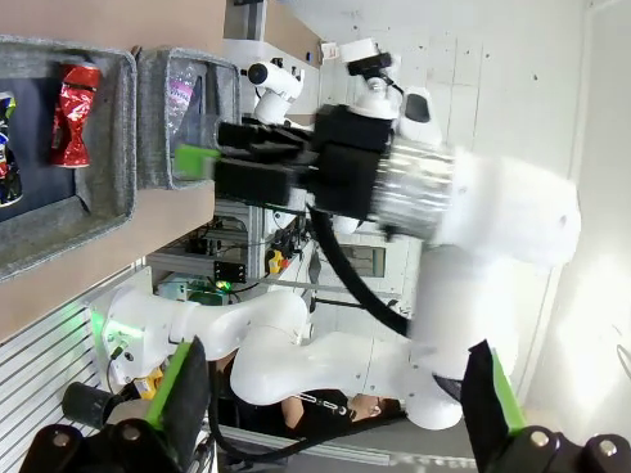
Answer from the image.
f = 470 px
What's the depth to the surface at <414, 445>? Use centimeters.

357.3

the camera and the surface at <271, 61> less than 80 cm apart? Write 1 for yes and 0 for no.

0

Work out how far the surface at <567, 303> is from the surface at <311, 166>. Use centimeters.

336.6

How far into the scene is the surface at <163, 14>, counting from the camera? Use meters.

0.697

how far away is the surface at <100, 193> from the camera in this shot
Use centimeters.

57.7

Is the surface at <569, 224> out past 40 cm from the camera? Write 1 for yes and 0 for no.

0

